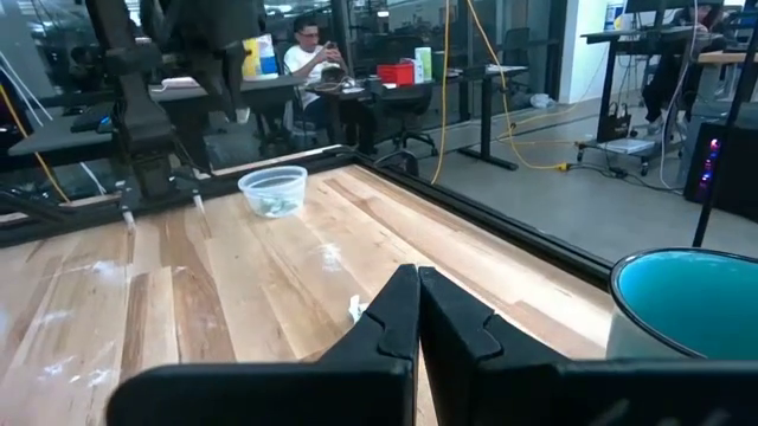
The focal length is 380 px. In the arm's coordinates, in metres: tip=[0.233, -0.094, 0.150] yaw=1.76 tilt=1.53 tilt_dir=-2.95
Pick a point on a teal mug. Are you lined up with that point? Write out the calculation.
Teal mug: at (682, 289)
Going straight down, the gripper lands: below the picture
Gap right in the picture ~ 0.158 m
Gap up in the picture ~ 0.098 m
Picture right, in the arm's axes = (cos(yaw), sin(yaw)) = (cos(1.76), sin(1.76)) = (-0.188, 0.982)
Picture up, in the arm's axes = (-sin(yaw), cos(yaw)) = (-0.982, -0.188)
Move = gap right * picture right + gap up * picture up = 0.158 * (-0.188, 0.982) + 0.098 * (-0.982, -0.188) = (-0.126, 0.137) m
New position = tip + move = (0.233, -0.094) + (-0.126, 0.137) = (0.107, 0.043) m
Distance to move = sqrt((-0.126)**2 + 0.137**2) = 0.186 m
Lined up (within 0.02 m)? 0.186 >= 0.02, so no
